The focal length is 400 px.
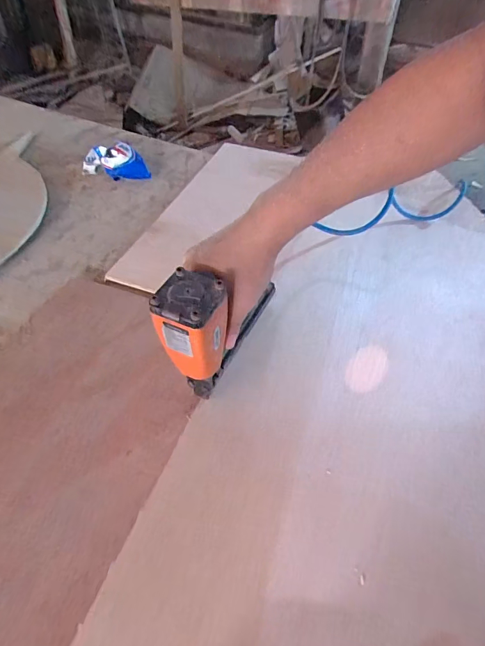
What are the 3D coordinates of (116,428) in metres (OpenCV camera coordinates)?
(-0.144, 0.120, 0.451)

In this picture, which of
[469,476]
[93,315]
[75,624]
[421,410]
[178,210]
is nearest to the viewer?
[75,624]

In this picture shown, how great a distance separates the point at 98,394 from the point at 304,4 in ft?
7.927

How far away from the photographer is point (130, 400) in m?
0.474

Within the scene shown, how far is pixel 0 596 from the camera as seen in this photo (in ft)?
1.134

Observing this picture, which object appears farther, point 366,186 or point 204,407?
point 204,407

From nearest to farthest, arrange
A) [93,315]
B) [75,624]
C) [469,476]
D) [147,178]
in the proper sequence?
[75,624] → [469,476] → [93,315] → [147,178]

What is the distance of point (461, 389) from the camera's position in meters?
0.486

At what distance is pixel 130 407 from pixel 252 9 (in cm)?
245.9

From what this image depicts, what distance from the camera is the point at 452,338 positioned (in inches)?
21.15

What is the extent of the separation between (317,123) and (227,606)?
247.4 centimetres

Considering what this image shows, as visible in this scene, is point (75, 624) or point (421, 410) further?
point (421, 410)

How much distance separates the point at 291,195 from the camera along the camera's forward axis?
36.0 centimetres

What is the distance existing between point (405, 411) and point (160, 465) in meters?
0.290

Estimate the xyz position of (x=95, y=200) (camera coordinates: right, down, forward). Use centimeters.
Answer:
(-26.9, -22.3, 72.2)

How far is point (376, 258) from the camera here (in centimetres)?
63.2

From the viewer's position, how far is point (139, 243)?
2.073 ft

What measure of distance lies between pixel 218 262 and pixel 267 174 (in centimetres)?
48.4

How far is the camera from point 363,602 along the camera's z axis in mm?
349

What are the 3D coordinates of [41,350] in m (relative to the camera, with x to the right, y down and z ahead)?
(-0.258, 0.036, 0.510)

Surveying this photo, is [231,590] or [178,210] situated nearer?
[231,590]

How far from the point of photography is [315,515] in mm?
396

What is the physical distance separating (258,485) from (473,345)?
342 millimetres
